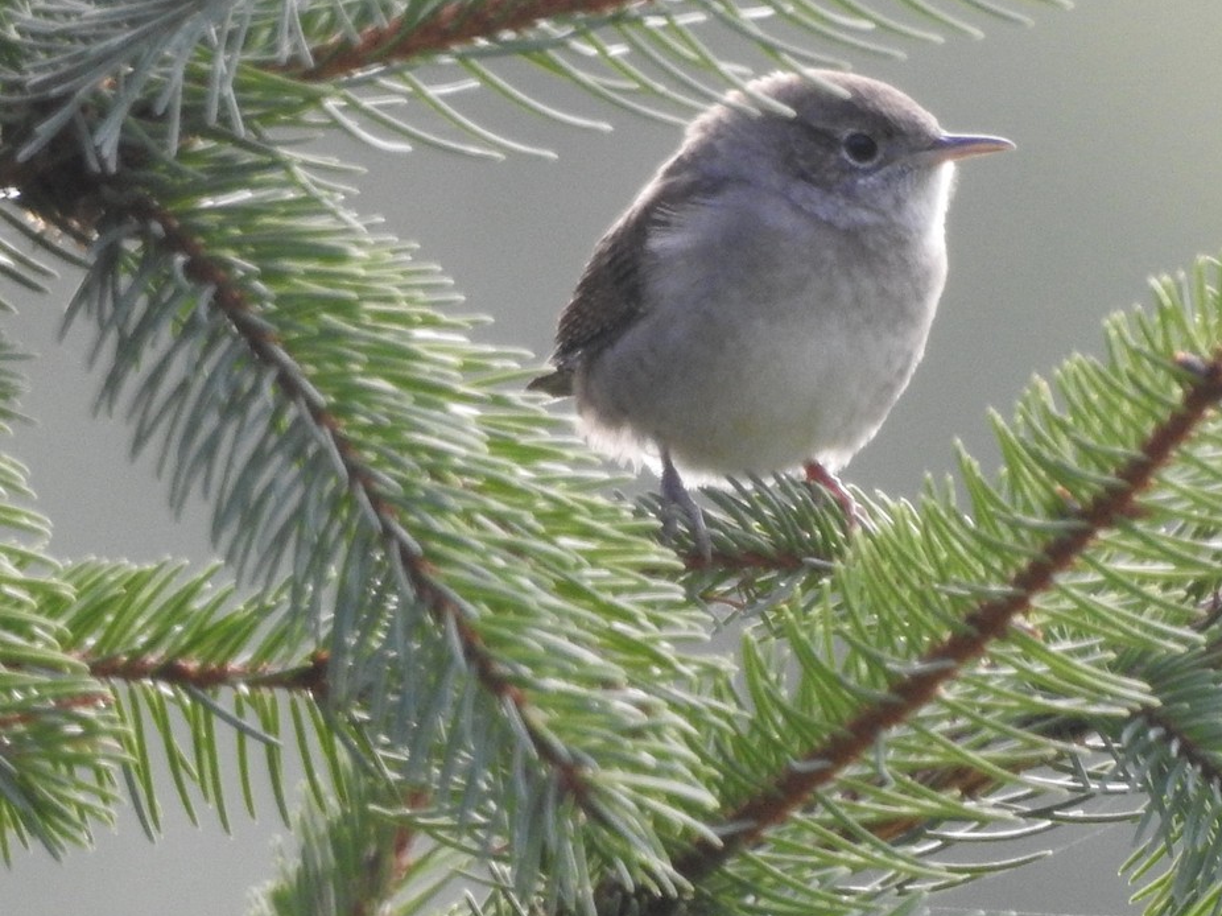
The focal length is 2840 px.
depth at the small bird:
409 millimetres
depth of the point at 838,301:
410 millimetres
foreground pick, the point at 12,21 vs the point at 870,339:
The point at 12,21
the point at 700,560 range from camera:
296 millimetres
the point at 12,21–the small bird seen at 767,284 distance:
198 millimetres
